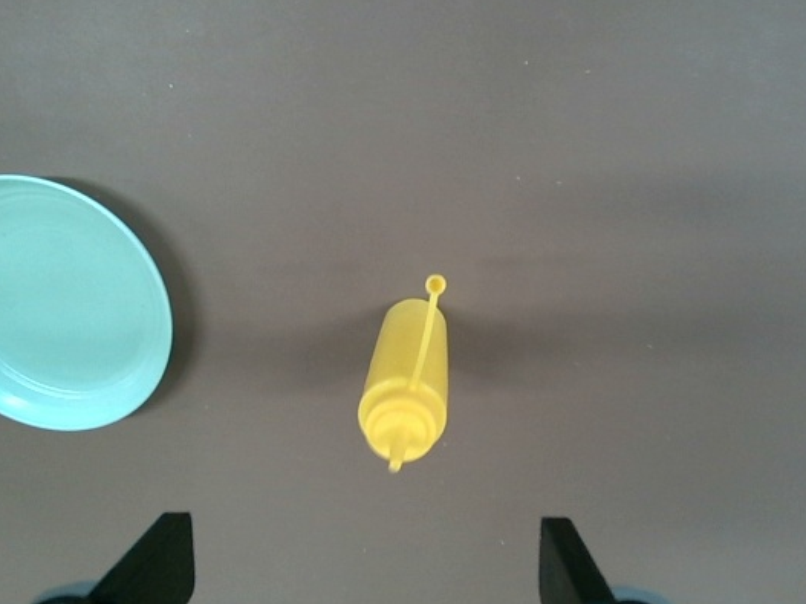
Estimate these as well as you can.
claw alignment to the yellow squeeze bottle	0.9 centimeters to the right; 0.1 centimeters up
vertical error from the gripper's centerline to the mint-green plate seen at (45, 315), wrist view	2.5 centimeters up
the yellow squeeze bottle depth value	30.8 centimeters
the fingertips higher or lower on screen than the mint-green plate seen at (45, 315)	lower
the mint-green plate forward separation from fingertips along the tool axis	29.9 centimeters
